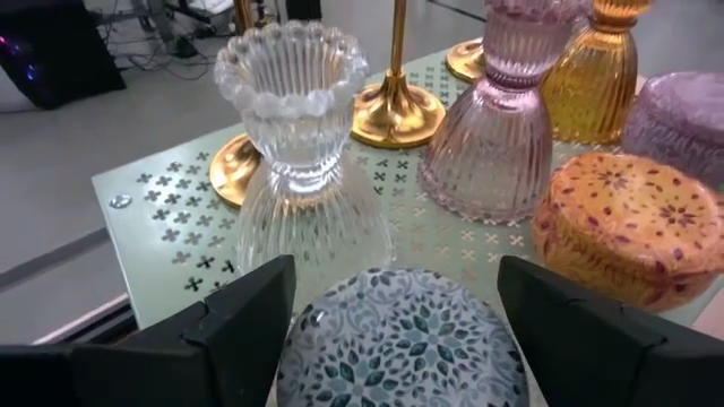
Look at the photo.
**Question:** how much up/down does the arm need to go, in the gripper frame, to face the orange patterned puck at 628,221 straight on
**Answer:** up: 0.8 centimeters

**Question:** remaining fingertip advance to the orange patterned puck at 628,221?
**Answer:** 1.9 centimeters

